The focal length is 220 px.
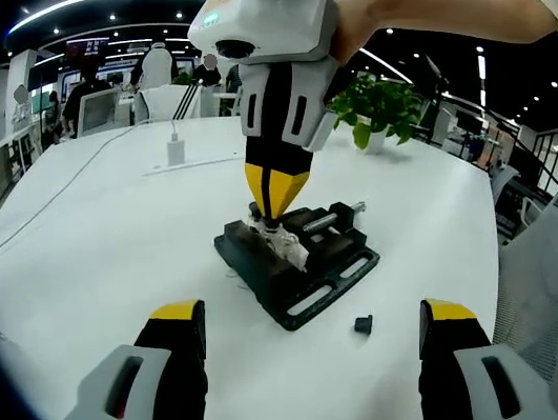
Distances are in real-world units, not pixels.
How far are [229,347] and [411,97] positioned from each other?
0.812 meters

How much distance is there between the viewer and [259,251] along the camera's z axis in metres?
0.185

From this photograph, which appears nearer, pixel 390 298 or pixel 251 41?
pixel 251 41

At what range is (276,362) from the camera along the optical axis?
13.9cm

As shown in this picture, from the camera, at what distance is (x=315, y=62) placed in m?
0.118

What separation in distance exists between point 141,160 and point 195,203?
26.8 centimetres

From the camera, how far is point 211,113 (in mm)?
1094

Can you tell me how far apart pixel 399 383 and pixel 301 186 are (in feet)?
0.592

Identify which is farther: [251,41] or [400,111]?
[400,111]

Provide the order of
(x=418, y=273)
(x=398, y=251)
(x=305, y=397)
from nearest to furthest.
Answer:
1. (x=305, y=397)
2. (x=418, y=273)
3. (x=398, y=251)

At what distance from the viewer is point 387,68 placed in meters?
4.160

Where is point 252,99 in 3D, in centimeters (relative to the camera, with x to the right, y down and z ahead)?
(-2.3, -8.7, 16.0)

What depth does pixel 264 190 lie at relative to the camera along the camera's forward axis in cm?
18.1

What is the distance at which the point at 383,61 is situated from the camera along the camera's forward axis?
4090 mm

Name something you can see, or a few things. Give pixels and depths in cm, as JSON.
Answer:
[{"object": "vise", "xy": [311, 279], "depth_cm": 20.2}, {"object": "potted plant", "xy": [385, 104], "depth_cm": 60.2}, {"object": "white charger", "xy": [174, 152], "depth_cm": 41.3}]

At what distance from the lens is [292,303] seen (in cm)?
18.7

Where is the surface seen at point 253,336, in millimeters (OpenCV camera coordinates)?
(-23, 100, 157)

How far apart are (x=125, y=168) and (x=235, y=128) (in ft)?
1.599
